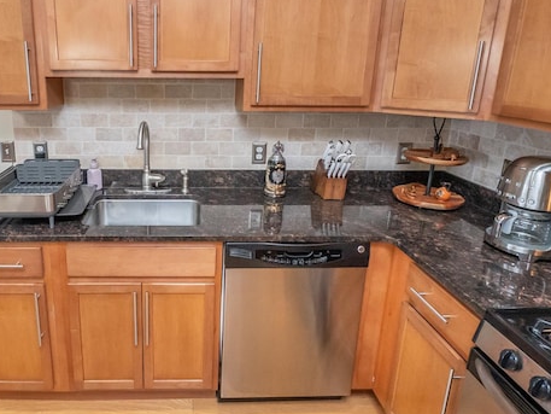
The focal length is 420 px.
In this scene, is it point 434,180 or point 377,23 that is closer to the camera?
point 377,23

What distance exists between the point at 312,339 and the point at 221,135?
1114 millimetres

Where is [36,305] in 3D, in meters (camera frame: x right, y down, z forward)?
(-1.00, 0.41, 1.68)

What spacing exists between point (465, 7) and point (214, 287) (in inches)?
57.8

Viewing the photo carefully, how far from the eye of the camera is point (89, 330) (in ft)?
5.77

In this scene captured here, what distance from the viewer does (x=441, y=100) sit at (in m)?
1.77

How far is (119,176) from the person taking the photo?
2170 mm

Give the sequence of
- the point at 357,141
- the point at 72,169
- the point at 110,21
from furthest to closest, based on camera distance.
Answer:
the point at 357,141 > the point at 72,169 > the point at 110,21

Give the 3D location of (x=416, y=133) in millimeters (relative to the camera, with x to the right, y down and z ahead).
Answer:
(775, -411, 2408)

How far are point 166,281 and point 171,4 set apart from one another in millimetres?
1155

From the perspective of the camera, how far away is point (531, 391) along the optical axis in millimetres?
1091

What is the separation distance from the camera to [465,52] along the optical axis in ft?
5.47

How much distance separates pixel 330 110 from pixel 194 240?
2.86 feet

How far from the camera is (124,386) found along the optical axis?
73.8 inches

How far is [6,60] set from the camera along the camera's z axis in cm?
165

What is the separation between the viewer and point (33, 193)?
1.57 meters

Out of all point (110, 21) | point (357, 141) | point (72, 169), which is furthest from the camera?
point (357, 141)

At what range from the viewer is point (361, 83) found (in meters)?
1.91

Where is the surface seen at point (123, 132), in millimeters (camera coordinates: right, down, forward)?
(-800, -393, 2123)

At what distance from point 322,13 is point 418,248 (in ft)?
3.42

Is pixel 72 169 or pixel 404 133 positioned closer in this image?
pixel 72 169

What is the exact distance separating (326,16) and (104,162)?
131 centimetres

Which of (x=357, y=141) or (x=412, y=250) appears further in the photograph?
(x=357, y=141)
